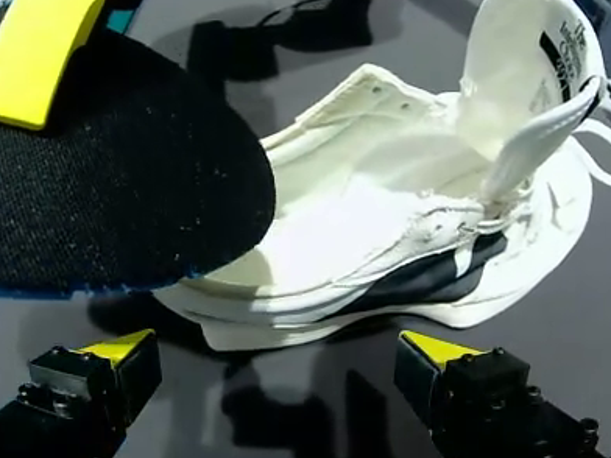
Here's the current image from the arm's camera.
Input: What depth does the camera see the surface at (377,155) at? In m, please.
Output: 0.157 m.
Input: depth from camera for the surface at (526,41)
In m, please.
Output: 0.083 m.
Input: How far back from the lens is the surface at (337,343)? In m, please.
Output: 0.190 m.
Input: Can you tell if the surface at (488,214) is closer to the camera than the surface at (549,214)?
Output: Yep.
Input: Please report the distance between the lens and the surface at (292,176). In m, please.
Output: 0.155 m.
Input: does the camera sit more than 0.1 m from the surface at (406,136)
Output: Yep.
